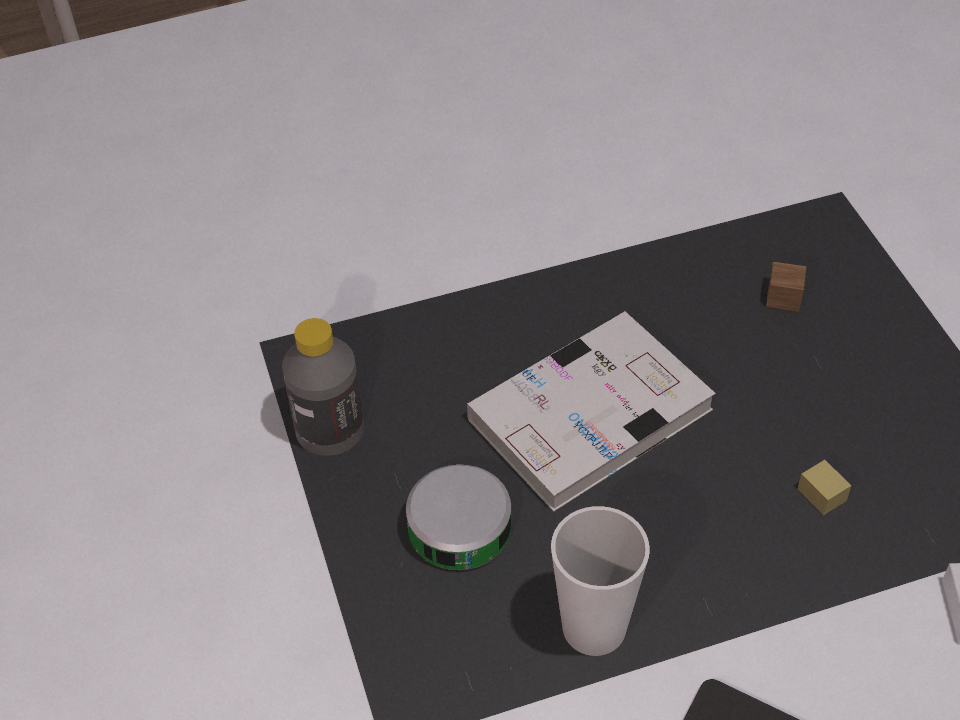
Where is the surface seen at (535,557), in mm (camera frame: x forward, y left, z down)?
(1125, -45, 160)

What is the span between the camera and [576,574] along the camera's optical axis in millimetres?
1063

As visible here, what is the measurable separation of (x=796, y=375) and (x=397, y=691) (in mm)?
460

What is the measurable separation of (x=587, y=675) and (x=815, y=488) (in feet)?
0.815

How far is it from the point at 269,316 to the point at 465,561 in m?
0.339

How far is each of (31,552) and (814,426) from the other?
0.669 metres

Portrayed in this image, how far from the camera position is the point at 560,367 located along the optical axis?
1.224 meters

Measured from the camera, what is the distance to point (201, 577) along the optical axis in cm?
112.2

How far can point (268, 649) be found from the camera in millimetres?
1078

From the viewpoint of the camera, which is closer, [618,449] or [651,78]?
[618,449]

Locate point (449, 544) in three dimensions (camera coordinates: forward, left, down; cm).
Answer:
(109.4, 2.4, 14.5)

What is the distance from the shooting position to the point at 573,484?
1.148 m

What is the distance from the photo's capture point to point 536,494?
1.165 meters

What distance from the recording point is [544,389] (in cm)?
120.8

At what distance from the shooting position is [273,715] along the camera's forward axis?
1042mm

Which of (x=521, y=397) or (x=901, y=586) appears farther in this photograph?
(x=521, y=397)

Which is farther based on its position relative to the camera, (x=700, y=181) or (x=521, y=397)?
(x=700, y=181)
